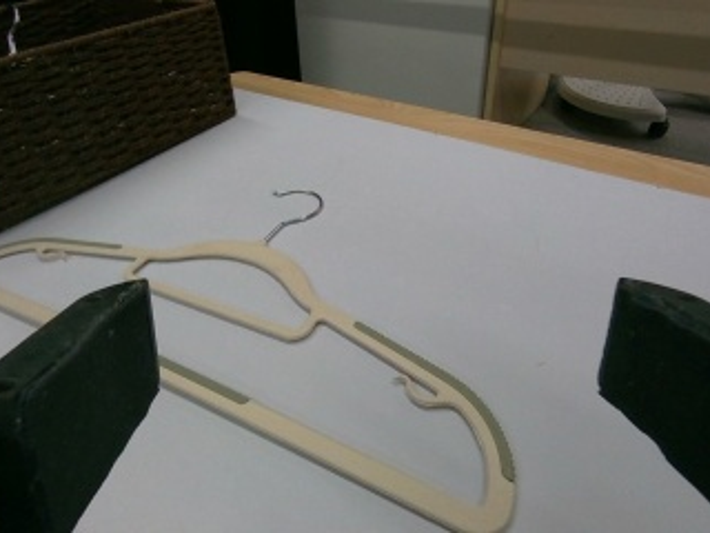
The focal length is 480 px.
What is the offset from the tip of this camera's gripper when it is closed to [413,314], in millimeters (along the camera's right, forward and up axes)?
(32, 188, -23)

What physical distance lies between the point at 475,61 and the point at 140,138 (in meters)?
1.242

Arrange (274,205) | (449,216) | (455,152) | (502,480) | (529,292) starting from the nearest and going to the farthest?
(502,480), (529,292), (449,216), (274,205), (455,152)

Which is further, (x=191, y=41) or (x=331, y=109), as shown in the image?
(x=331, y=109)

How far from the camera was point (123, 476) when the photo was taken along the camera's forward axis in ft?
0.744

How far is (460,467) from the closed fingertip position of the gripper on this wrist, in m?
0.149

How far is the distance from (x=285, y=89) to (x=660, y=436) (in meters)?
0.638

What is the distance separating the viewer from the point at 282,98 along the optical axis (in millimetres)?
623

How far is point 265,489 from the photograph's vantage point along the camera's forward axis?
22.0 centimetres

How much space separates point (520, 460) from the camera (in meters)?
0.226

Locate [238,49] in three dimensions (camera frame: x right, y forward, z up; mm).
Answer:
(-326, 1330, 605)

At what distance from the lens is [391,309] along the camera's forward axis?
30.5 cm

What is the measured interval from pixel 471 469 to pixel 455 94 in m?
1.490

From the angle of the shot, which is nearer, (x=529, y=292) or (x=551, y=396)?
(x=551, y=396)

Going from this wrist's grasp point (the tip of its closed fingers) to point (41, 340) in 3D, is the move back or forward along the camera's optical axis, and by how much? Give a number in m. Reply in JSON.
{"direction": "back", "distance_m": 0.046}

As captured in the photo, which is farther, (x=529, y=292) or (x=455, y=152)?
(x=455, y=152)

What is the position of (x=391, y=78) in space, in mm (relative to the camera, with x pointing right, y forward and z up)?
(121, 1615, 627)

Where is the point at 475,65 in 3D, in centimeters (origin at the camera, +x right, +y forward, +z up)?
(36.2, 146.0, 60.4)

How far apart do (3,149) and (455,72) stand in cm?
137.0

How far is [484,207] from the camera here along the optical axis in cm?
38.5

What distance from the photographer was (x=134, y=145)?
18.21 inches

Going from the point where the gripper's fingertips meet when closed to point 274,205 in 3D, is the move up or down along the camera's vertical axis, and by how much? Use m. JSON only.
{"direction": "up", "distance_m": 0.058}

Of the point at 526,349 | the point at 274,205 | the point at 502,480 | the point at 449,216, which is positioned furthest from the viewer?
the point at 274,205

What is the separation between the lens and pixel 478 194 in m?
0.400

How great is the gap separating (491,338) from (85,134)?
15.15 inches

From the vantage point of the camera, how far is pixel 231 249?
1.182 ft

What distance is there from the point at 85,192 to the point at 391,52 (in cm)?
133.8
